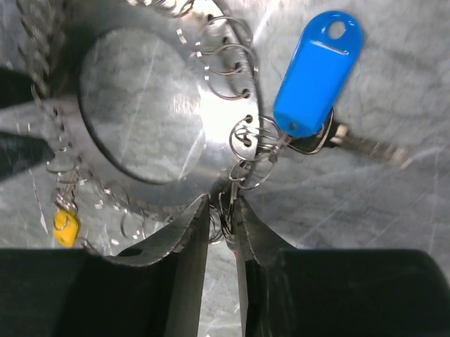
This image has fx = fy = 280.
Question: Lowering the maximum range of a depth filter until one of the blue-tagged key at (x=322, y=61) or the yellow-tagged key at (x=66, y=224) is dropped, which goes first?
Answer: the yellow-tagged key

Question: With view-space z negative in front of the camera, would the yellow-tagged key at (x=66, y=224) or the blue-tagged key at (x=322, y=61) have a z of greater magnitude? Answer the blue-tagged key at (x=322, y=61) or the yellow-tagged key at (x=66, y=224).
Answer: the yellow-tagged key

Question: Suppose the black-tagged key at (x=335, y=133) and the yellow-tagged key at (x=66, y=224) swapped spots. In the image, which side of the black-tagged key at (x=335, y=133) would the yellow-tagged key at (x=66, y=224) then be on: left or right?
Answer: right

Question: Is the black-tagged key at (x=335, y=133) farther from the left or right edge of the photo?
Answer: left

